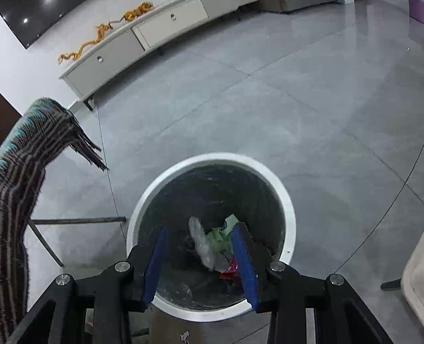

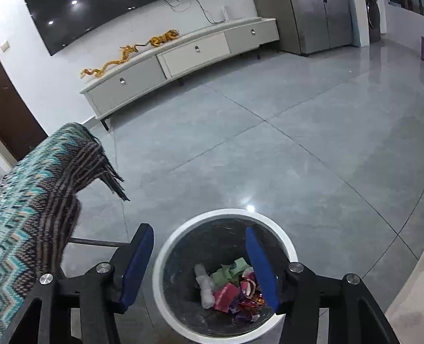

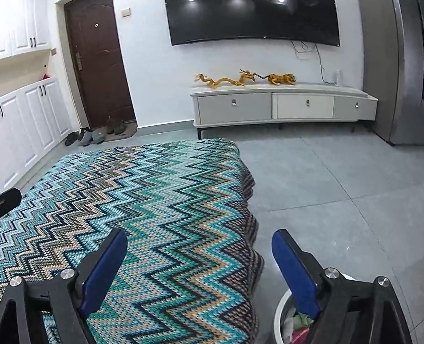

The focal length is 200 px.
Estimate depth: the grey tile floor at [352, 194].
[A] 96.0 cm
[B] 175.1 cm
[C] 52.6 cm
A
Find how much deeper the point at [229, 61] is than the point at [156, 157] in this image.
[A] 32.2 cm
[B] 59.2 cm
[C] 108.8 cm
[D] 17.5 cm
C
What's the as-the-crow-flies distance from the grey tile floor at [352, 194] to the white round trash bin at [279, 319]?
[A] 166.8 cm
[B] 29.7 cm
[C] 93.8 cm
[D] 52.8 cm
C
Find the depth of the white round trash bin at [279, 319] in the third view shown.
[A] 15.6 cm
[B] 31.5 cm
B
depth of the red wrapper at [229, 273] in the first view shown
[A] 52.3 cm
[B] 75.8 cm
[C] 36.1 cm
C
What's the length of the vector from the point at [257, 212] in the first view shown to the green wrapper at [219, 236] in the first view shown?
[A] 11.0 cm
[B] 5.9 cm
A
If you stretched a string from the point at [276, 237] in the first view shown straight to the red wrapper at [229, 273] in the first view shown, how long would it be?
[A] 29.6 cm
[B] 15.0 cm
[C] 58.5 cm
B
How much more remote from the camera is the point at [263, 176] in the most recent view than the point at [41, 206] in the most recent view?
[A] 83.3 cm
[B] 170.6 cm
A
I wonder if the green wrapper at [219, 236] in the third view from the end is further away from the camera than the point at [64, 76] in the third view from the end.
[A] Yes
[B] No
B
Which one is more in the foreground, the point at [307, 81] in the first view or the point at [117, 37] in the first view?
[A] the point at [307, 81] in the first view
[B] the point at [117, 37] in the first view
A
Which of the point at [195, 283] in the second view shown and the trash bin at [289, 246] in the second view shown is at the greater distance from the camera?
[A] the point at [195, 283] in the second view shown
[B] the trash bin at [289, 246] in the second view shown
A
